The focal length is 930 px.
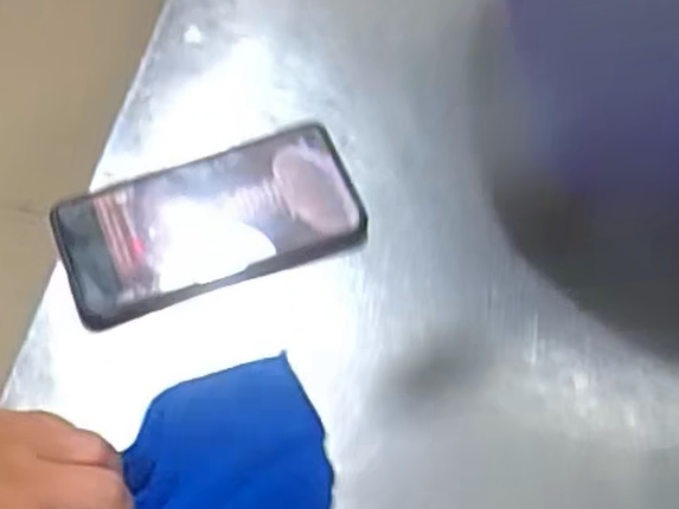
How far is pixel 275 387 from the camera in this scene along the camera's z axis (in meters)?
0.454

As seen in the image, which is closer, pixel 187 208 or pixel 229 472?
pixel 229 472

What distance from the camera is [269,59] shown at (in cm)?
55.4

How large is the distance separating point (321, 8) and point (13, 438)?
0.326m

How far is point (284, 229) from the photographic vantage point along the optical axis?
0.499 m

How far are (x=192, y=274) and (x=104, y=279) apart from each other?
0.151 feet

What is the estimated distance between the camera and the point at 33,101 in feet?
5.435

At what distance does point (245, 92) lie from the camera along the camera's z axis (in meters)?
0.542

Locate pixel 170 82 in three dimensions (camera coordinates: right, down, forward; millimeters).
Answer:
(-101, -103, 545)

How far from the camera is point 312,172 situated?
20.01 inches

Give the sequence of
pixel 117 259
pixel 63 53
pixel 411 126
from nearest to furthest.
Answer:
pixel 117 259 < pixel 411 126 < pixel 63 53

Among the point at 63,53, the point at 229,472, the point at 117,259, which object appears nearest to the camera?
the point at 229,472

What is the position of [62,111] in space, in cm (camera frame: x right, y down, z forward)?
(-51.1, -26.4, 166.4)

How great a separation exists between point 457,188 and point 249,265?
0.409ft

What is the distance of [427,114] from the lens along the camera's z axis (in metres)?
0.533

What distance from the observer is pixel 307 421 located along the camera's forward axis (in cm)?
44.5

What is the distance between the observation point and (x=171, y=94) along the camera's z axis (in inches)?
21.27

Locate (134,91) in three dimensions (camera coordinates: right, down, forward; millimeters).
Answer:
(-121, -97, 538)

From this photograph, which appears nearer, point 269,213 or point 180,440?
point 180,440

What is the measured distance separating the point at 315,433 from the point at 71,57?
140.2 cm

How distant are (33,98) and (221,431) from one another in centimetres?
137.1

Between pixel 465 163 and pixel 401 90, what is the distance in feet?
0.187
